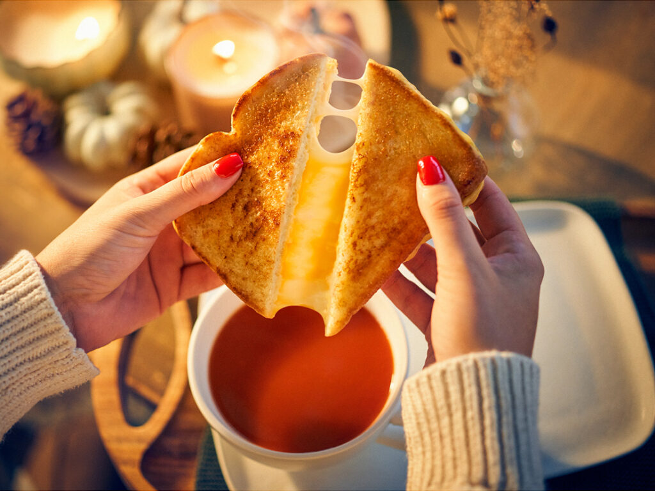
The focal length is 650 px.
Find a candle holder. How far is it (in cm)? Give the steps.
Pixel: (218, 66)
Edges: (180, 121), (252, 18)
Apparent span = sqrt((252 - 180)^2 + (121 - 18)^2) = 126 px
Actual span ≈ 8.9 cm
Depth = focal length * actual span / apparent span = 650 * 8.9 / 126 = 45.9 cm
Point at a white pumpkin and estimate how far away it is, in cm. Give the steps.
Pixel: (105, 123)
Edges: (68, 158), (144, 87)
Apparent span = sqrt((144 - 68)^2 + (158 - 87)^2) = 104 px
Actual span ≈ 7.4 cm
Depth = focal length * actual span / apparent span = 650 * 7.4 / 104 = 46.2 cm
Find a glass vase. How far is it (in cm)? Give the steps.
Pixel: (495, 120)
Edges: (457, 85), (529, 155)
Apparent span = sqrt((529 - 457)^2 + (155 - 85)^2) = 100 px
Actual span ≈ 7.4 cm
Depth = focal length * actual span / apparent span = 650 * 7.4 / 100 = 48.1 cm
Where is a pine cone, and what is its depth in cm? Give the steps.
Pixel: (161, 142)
Edges: (132, 154), (199, 133)
Apparent span = sqrt((199 - 132)^2 + (154 - 133)^2) = 70 px
Actual span ≈ 4.9 cm
Depth = focal length * actual span / apparent span = 650 * 4.9 / 70 = 45.5 cm
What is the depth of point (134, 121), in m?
0.461
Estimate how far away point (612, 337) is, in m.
0.385
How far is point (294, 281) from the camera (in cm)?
34.7
